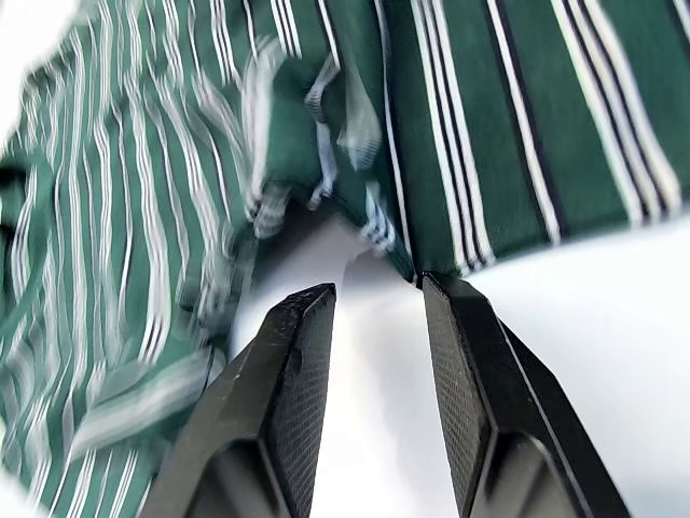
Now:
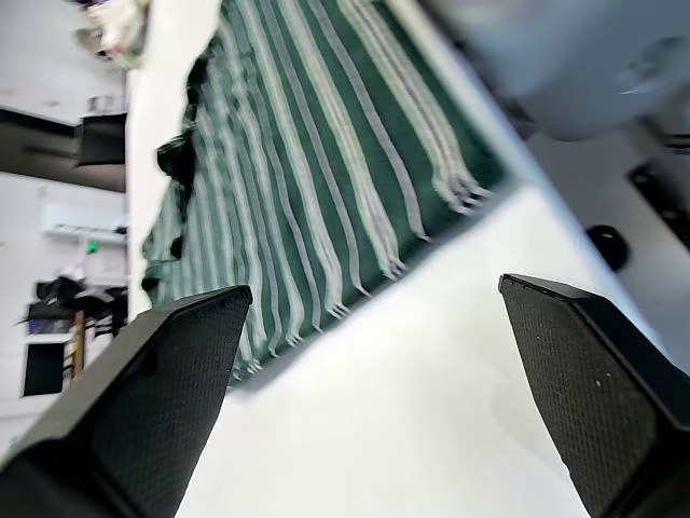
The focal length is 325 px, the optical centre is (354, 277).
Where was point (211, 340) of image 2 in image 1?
on the gripper
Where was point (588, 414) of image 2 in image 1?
on the gripper
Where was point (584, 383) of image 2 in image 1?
on the gripper
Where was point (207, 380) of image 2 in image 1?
on the gripper
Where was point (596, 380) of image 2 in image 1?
on the gripper
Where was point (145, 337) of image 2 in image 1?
on the gripper
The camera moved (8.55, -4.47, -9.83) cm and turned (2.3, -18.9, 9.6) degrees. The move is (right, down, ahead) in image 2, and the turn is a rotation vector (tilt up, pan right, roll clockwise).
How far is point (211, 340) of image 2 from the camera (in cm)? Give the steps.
In image 1: it moves with the camera, so can't triangulate
Depth ≈ 8.0 cm
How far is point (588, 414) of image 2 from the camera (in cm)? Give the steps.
In image 1: it moves with the camera, so can't triangulate
Depth ≈ 6.3 cm
